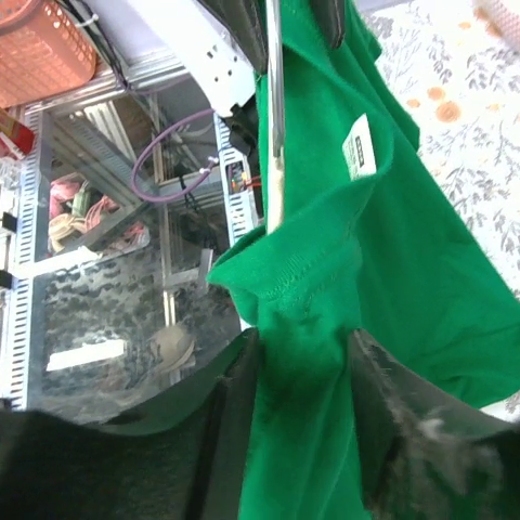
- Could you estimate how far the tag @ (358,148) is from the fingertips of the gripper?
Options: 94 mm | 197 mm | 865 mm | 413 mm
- 94 mm
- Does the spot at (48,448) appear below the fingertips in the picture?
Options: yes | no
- yes
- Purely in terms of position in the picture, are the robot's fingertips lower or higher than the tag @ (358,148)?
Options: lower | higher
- lower
